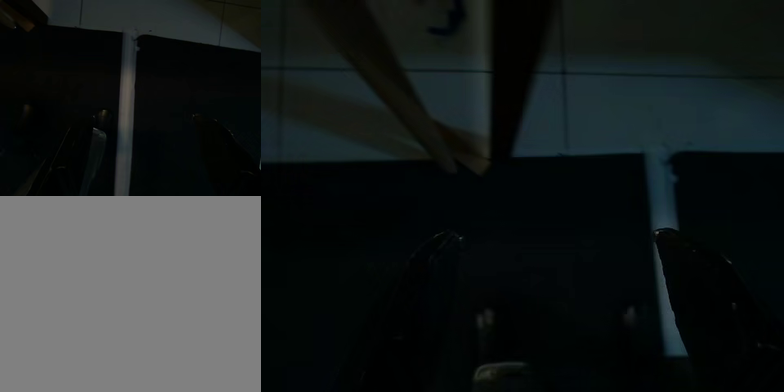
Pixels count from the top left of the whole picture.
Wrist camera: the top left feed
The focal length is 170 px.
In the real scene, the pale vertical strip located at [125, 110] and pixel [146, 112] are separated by 0.09 meters, point to point.
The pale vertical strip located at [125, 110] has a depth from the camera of 0.68 meters.
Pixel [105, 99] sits 0.67 meters from the camera.
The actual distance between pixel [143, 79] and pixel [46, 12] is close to 0.47 meters.
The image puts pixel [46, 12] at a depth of 0.66 meters.
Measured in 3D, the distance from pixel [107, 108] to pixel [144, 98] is 0.16 meters.
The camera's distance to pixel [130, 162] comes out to 0.69 meters.
